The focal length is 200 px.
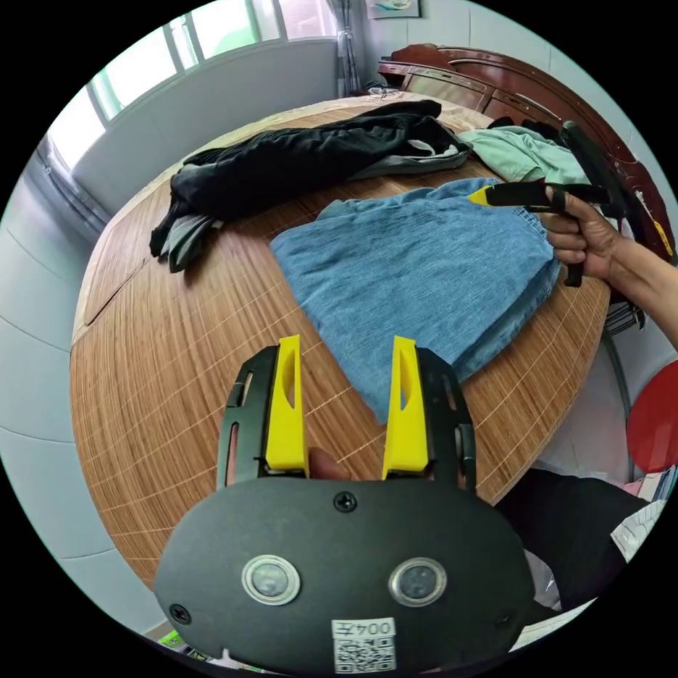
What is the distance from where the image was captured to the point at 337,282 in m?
0.293

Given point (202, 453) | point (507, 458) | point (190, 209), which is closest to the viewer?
point (507, 458)

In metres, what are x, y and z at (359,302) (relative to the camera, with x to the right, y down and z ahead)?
(0.029, -0.052, 0.283)

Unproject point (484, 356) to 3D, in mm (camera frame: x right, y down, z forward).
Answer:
(221, 25, 263)

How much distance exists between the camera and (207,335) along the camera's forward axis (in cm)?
33.5

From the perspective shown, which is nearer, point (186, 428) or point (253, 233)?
point (186, 428)

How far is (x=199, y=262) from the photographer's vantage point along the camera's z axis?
0.395 metres

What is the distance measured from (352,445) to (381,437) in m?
0.041

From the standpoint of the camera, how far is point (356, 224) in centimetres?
32.2

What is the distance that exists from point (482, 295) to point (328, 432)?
316 mm

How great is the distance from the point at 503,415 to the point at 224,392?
0.454 metres

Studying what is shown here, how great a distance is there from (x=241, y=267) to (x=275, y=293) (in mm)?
111

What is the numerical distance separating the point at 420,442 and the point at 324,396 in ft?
0.750

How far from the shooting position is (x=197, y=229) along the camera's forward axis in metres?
0.387

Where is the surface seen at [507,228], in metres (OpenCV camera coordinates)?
(0.371, -0.248, 0.318)

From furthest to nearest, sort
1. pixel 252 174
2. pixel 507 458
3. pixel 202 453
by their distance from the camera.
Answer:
pixel 252 174, pixel 202 453, pixel 507 458

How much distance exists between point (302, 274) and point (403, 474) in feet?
0.948

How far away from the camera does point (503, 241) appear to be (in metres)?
0.306

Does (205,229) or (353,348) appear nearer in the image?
(353,348)

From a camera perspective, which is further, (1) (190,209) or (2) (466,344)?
(1) (190,209)

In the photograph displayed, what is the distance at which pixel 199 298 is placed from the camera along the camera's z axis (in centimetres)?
36.3

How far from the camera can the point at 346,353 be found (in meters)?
0.262

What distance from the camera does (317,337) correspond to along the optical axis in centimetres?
31.3
